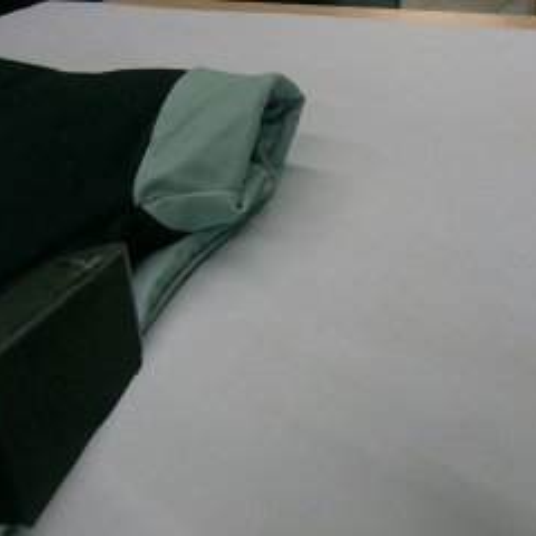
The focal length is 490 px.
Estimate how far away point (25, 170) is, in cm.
21.1
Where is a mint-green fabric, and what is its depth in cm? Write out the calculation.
Pixel: (231, 115)
Edges: (157, 314), (244, 76)
Size in the image = sqrt((244 - 157)^2 + (314 - 76)^2) = 253 px
Real size ≈ 11.1 cm
Distance from the camera = focal length * real size / size in the image = 490 * 11.1 / 253 = 21.5 cm
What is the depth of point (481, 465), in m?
0.136
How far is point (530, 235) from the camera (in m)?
0.205
